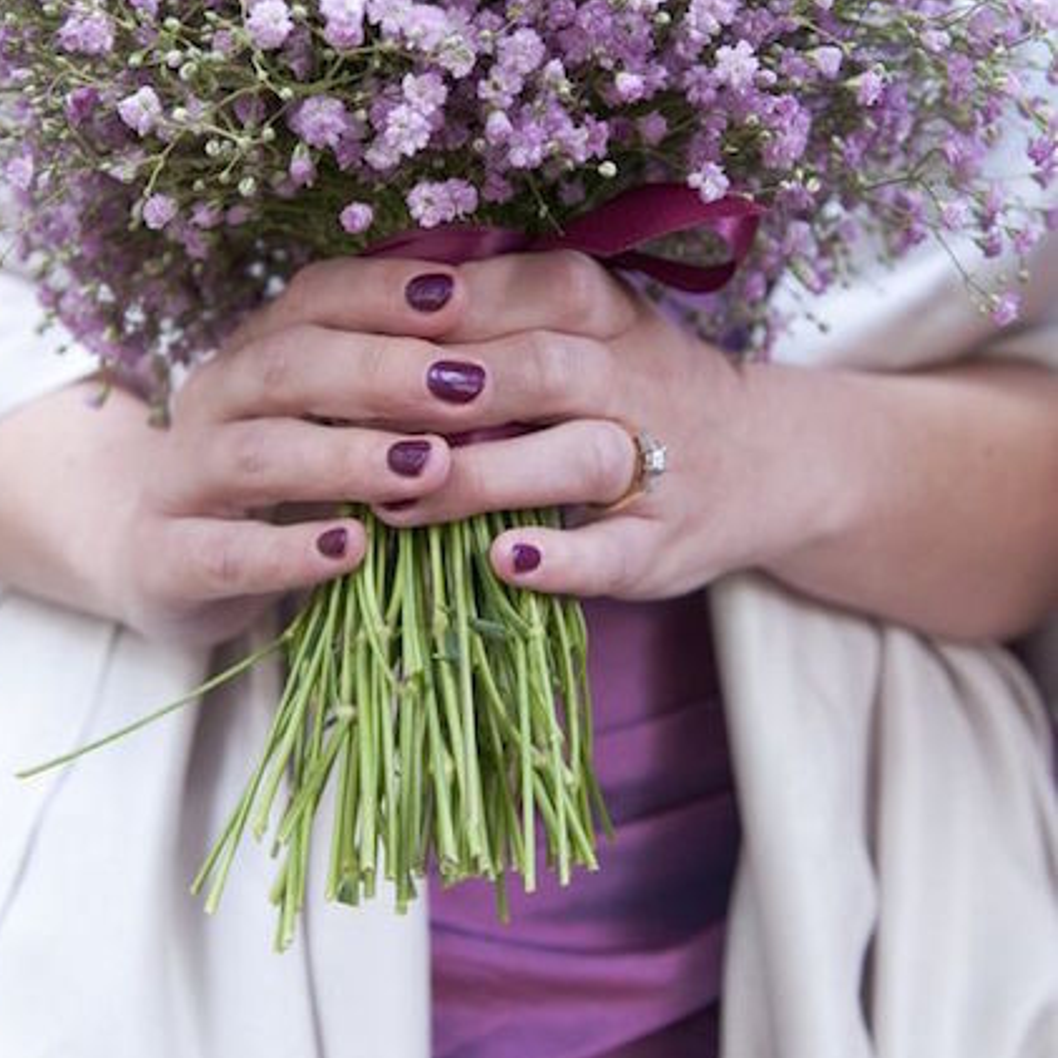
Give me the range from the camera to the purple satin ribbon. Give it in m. 0.845 meters
